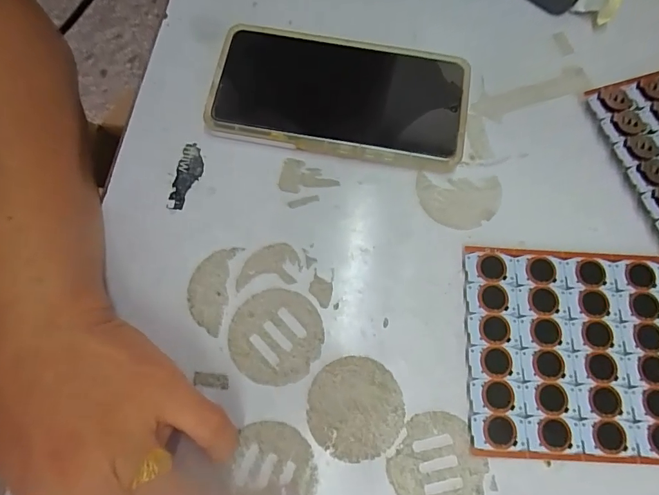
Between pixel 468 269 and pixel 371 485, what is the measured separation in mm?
133

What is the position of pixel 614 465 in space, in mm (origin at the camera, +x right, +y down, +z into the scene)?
(157, 119, 230)

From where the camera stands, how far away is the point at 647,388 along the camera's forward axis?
237mm

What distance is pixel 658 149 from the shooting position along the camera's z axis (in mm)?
270

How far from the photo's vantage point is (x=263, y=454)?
0.23m

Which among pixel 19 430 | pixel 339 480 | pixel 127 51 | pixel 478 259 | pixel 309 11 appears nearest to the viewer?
pixel 19 430

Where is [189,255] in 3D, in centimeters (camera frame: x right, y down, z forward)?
(-8.5, 0.5, 25.5)

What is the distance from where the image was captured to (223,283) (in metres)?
0.25

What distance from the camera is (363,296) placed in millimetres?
252

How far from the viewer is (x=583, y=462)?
0.751ft

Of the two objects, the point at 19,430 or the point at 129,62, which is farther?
the point at 129,62

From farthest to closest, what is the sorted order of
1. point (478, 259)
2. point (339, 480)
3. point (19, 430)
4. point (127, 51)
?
point (127, 51) > point (478, 259) > point (339, 480) > point (19, 430)

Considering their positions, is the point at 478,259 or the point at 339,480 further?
the point at 478,259

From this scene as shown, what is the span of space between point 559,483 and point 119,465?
222 millimetres

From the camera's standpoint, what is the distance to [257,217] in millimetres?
264

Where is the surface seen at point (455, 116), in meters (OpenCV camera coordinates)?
(0.082, -0.085, 0.272)

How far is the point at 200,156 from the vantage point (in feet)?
0.90

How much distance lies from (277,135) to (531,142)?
0.557 feet

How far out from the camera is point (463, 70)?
11.06 inches

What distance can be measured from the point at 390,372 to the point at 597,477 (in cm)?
12.4

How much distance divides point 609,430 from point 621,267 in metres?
0.10

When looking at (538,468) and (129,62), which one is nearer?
(538,468)

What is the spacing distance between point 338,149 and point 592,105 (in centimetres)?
17.5
